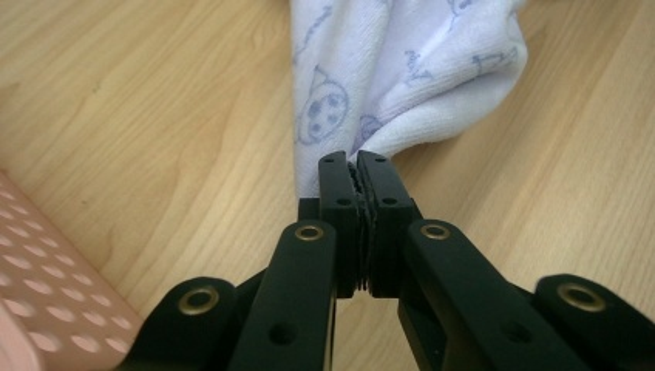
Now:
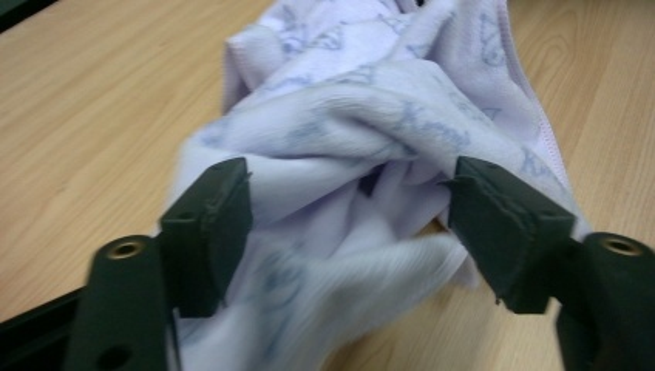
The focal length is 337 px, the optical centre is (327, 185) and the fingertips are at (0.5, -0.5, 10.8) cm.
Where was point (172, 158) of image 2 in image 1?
[200, 58]
